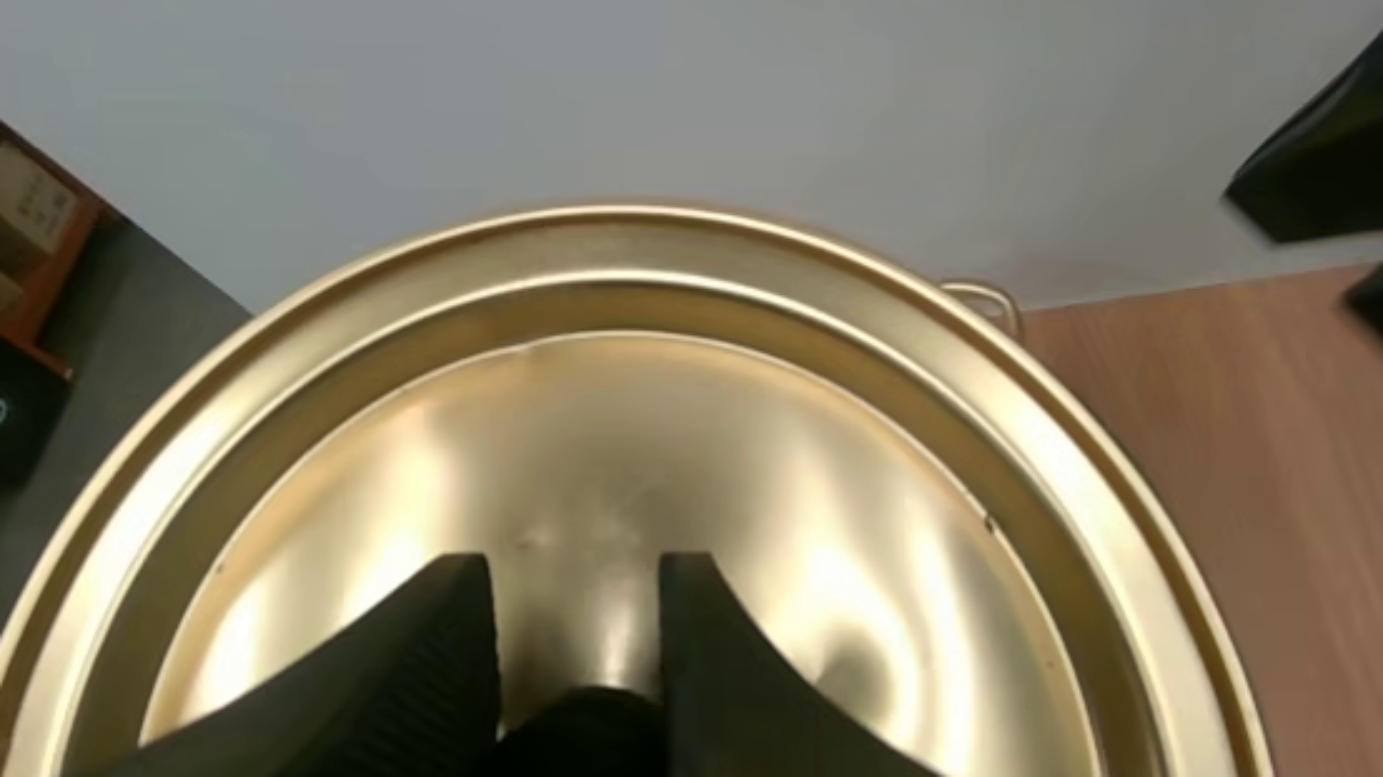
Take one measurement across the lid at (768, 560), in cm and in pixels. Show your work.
Physical size ≈ 15.0 cm
Endpoints: (92, 486), (1212, 610)
Size in the image = √((1212 − 92)² + (610 − 486)²) = 1127 px
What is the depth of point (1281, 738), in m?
0.39
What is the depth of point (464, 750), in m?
0.11
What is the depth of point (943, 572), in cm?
13.7
